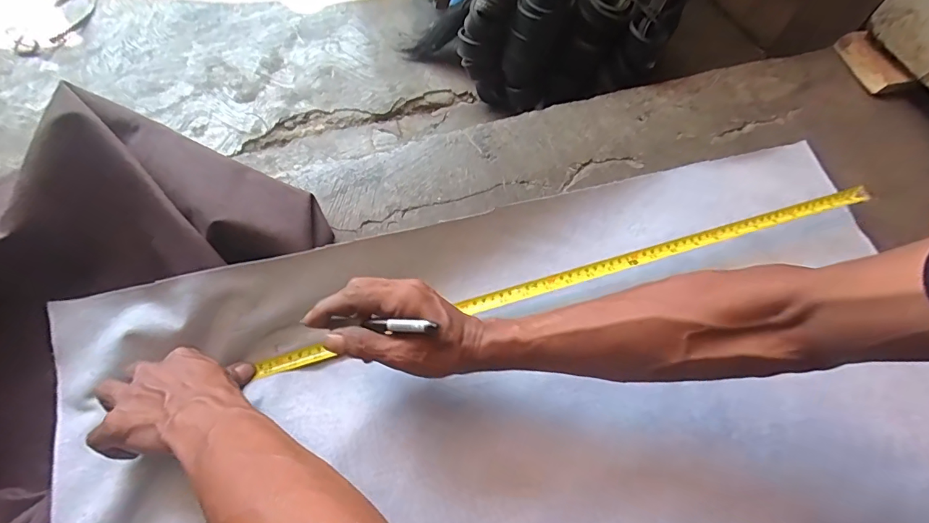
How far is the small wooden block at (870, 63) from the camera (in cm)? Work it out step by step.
Edges: (842, 36), (896, 90)
Real size ≈ 11.3 cm
Size in pixels = √((896 − 842)² + (90 − 36)²) = 76 px
Focal length ≈ 450 px
Distance = focal length × real size / size in pixels = 450 × 11.3 / 76 = 66.9 cm
